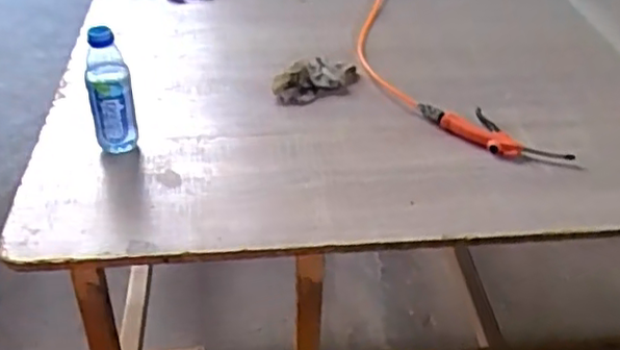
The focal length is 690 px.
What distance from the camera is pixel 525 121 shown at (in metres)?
1.273

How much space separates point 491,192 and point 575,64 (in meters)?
0.483

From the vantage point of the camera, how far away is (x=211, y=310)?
183.5cm

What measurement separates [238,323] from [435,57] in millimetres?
902

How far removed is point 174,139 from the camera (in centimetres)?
115.7

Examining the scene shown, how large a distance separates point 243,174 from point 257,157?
0.048 metres

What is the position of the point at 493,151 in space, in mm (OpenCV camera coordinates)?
(314, -40, 1160)

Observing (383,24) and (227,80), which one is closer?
(227,80)

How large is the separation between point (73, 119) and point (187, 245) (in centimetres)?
34.6

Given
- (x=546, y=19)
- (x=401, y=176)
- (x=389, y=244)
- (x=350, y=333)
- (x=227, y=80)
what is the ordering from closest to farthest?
(x=389, y=244)
(x=401, y=176)
(x=227, y=80)
(x=546, y=19)
(x=350, y=333)

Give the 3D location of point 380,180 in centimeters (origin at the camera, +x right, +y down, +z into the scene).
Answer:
(11.2, 0.9, 108.6)

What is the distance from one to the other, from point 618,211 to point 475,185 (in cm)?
21.3

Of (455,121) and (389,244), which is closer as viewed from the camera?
(389,244)

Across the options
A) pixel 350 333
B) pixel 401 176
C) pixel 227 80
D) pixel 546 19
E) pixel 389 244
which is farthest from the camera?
pixel 350 333

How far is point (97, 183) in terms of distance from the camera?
108.2 cm

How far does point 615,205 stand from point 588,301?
1.140m

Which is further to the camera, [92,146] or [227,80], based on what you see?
[227,80]

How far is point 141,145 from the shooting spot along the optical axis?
1.184 meters

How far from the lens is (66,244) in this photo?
0.960 meters

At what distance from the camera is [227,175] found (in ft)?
3.574

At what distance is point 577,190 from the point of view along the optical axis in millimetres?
1067

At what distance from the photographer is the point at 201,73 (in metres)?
1.354

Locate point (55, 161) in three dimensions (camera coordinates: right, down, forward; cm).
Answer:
(-39.6, -2.1, 108.8)
